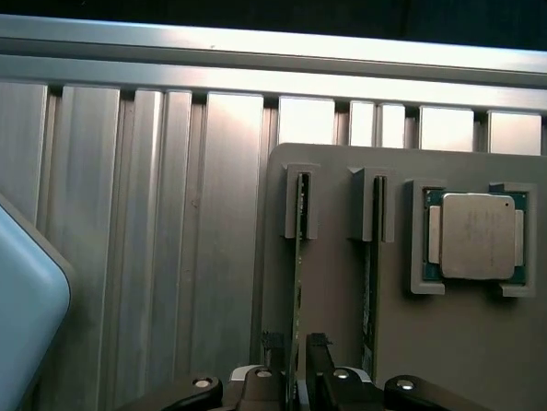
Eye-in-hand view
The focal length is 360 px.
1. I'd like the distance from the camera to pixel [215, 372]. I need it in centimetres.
Maybe 19.4 cm.
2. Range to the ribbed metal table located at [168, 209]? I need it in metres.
0.199 m, roughly.
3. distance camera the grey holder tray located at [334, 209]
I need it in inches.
Close to 7.6 in.
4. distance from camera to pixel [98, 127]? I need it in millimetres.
199 mm from the camera.
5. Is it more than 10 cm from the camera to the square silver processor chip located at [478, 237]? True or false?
true
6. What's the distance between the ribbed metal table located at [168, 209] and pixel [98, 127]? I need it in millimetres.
Straight line: 59 mm.
